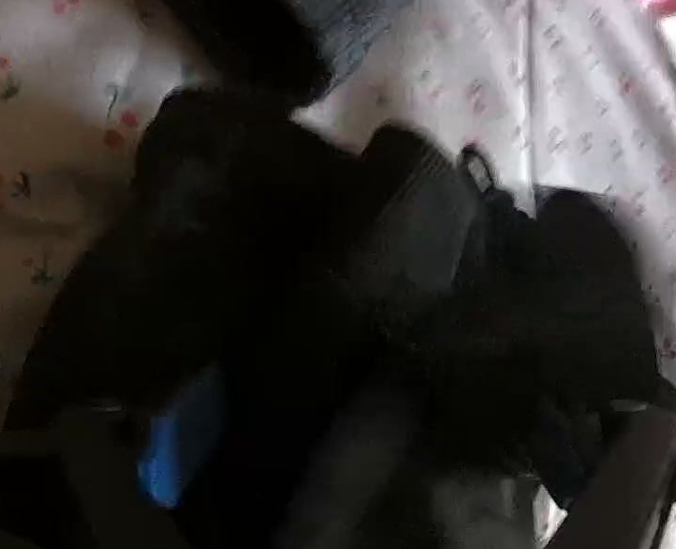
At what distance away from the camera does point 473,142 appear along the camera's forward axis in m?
0.290

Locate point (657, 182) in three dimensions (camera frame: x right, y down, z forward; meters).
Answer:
(0.197, -0.054, 0.398)

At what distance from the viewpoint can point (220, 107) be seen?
165 millimetres

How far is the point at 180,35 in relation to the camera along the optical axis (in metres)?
0.204

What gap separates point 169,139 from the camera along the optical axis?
0.530 ft

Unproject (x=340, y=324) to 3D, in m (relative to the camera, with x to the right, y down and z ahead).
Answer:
(0.001, 0.010, 0.142)

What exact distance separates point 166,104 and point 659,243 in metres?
0.319

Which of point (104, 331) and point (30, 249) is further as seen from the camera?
point (30, 249)

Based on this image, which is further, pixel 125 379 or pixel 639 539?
pixel 125 379

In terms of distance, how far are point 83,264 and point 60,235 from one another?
0.101ft

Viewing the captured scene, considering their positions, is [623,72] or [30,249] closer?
[30,249]

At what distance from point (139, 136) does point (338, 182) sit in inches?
2.55

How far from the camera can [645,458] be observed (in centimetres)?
7.5

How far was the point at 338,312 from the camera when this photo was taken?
0.467 feet

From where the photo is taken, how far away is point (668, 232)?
0.393m

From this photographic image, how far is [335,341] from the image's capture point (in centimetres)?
14.2

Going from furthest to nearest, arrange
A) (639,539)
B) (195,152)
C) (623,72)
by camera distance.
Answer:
(623,72)
(195,152)
(639,539)

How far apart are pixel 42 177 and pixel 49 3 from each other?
52 mm

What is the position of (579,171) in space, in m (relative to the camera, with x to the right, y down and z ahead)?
(0.127, -0.053, 0.350)

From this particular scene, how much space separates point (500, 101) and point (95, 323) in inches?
9.15

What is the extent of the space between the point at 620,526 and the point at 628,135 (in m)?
0.371

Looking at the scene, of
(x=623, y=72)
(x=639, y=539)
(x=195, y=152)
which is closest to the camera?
(x=639, y=539)

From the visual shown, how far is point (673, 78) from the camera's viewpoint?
440 millimetres
